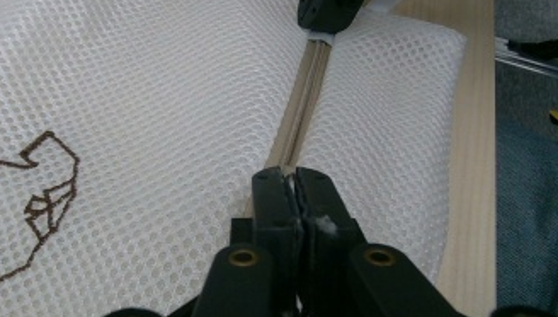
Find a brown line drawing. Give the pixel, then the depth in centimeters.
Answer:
[0,212], 13.1 centimeters

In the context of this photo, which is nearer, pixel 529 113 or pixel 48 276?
pixel 48 276

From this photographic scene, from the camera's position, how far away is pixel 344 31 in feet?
0.644

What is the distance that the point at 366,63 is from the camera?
0.188 meters

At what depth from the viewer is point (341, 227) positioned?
3.12 inches

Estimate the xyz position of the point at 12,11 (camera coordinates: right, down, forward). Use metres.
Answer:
(-0.124, -0.069, 0.167)

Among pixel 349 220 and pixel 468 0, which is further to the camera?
pixel 468 0

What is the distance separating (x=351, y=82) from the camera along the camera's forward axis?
0.182 meters

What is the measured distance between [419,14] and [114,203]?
19.3cm

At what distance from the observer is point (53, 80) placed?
159 millimetres

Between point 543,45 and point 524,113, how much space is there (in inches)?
9.51

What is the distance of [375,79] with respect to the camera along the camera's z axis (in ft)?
0.605

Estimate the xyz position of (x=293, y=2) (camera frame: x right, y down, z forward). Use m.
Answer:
(0.007, -0.083, 0.201)

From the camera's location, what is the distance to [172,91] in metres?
0.168

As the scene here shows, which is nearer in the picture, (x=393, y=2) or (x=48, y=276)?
(x=48, y=276)

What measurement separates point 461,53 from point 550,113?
1.121m

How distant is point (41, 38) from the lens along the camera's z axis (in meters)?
0.165
